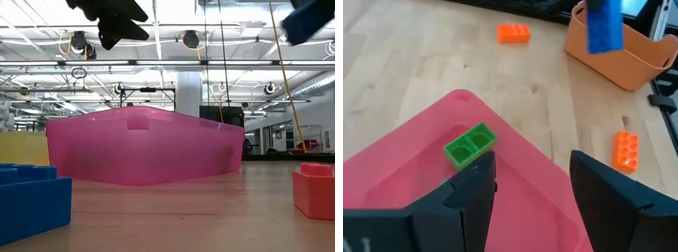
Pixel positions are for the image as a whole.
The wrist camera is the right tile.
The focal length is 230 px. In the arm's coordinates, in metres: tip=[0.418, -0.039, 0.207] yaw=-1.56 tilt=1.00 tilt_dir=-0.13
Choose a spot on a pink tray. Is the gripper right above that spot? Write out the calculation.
Pink tray: at (423, 173)
Going straight down, the gripper lands at: (484, 243)
Error right in the image: about -0.084 m
Error up in the image: about 0.079 m
Image right, in the arm's axes = (cos(yaw), sin(yaw)) = (cos(-1.56), sin(-1.56)) = (0.011, -1.000)
Image up, in the arm's axes = (-sin(yaw), cos(yaw)) = (1.000, 0.011)
Move = error right * image right + error up * image up = -0.084 * (0.011, -1.000) + 0.079 * (1.000, 0.011) = (0.078, 0.085) m
New position = tip + move = (0.418, -0.039) + (0.078, 0.085) = (0.496, 0.046) m
Distance to move = sqrt(0.078^2 + 0.085^2) = 0.115 m
Lined up (within 0.02 m)? 0.115 >= 0.02, so no
